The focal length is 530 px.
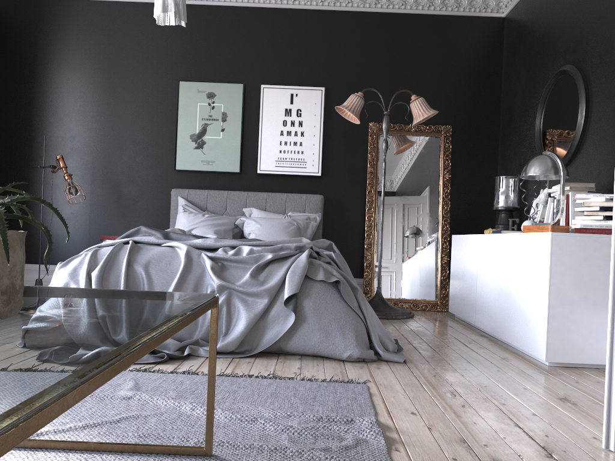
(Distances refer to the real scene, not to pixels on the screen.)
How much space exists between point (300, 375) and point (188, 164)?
3.95m

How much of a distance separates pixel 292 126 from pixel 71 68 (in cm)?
274

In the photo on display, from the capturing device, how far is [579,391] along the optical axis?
2.92 metres

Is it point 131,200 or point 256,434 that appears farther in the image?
point 131,200

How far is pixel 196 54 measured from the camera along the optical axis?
20.9 feet

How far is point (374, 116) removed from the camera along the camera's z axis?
6372 mm

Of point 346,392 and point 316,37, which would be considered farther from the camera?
point 316,37

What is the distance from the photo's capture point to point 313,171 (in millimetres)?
6328

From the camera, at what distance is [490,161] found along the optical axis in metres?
6.37

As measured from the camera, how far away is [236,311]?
3.50 metres

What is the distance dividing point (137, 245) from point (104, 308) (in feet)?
8.71

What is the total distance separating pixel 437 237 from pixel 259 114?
2.55m

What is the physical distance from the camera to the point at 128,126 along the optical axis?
6385 mm

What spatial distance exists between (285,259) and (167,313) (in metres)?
2.44

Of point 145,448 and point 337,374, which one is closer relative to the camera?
point 145,448

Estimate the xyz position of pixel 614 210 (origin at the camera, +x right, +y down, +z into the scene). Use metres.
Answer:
(1.19, -0.12, 2.06)

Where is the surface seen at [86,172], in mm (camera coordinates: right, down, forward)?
(-2648, -823, 6389)

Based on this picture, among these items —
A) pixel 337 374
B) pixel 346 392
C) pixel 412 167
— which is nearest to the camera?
pixel 346 392

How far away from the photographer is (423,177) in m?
6.29

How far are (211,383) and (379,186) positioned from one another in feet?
15.6

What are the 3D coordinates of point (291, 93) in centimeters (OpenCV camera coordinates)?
(-19, -176, 632)

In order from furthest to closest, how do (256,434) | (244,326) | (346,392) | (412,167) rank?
(412,167), (244,326), (346,392), (256,434)

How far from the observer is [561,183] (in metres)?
3.67
